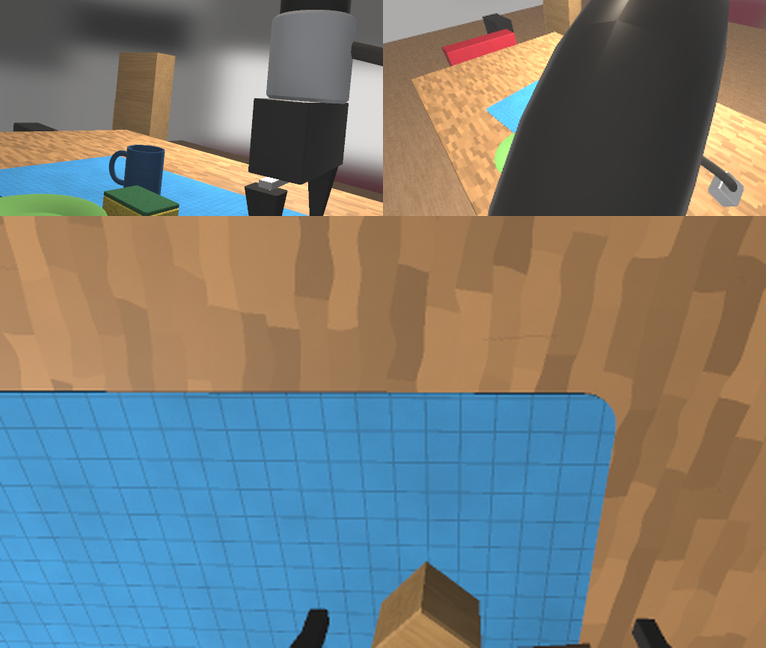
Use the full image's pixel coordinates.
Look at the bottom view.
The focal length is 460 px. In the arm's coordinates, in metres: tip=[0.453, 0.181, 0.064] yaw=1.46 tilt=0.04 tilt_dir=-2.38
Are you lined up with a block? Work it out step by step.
Block: pixel (427, 627)
Spot straight below the gripper: (475, 531)
Gap right in the image: about -0.020 m
Gap up in the image: about -0.027 m
Image right, in the arm's axes = (cos(yaw), sin(yaw)) = (cos(1.46), sin(1.46)) = (0.111, 0.994)
Image up, in the arm's axes = (-sin(yaw), cos(yaw)) = (-0.994, 0.111)
Move = gap right * image right + gap up * image up = -0.020 * (0.111, 0.994) + (-0.027) * (-0.994, 0.111) = (0.025, -0.023) m
New position = tip + move = (0.453, 0.181) + (0.025, -0.023) = (0.478, 0.158) m
Length of the move = sqrt(0.025^2 + (-0.023)^2) = 0.034 m
Lined up (within 0.02 m)? 0.034 >= 0.02, so no
